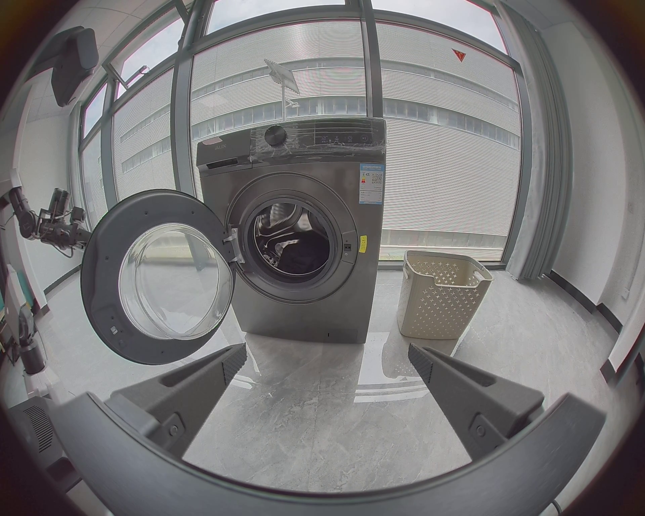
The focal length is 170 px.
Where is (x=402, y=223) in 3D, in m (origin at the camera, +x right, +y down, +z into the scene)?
(0.592, -0.257, 1.218)

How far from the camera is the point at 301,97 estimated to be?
91.6 cm

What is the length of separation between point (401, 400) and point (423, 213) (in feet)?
3.893

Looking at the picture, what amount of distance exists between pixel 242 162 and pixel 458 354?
1.114m

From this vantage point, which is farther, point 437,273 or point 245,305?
point 437,273

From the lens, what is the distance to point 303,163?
17.11 inches

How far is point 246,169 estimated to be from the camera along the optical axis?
45.4 cm

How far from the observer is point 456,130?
0.866 m

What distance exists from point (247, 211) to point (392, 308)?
870mm

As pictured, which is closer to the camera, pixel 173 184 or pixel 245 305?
pixel 245 305

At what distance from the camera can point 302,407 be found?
0.474 metres

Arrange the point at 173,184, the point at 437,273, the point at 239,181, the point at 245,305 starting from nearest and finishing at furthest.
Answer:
1. the point at 239,181
2. the point at 245,305
3. the point at 437,273
4. the point at 173,184

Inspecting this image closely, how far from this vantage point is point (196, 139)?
1057 mm

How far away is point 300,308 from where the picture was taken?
64.9 centimetres

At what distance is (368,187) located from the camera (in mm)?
448

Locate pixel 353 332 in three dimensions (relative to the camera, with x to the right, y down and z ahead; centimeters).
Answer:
(12.6, 30.9, 67.9)

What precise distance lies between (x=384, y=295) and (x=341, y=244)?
0.666 meters

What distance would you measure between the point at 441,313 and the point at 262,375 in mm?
775

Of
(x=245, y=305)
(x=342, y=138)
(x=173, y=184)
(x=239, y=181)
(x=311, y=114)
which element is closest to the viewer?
(x=342, y=138)

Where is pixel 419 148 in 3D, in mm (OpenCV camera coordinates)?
(648, -737, 968)

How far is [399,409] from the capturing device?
1.450 feet

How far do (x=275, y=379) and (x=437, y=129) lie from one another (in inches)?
66.23

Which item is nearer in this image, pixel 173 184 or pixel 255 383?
pixel 255 383
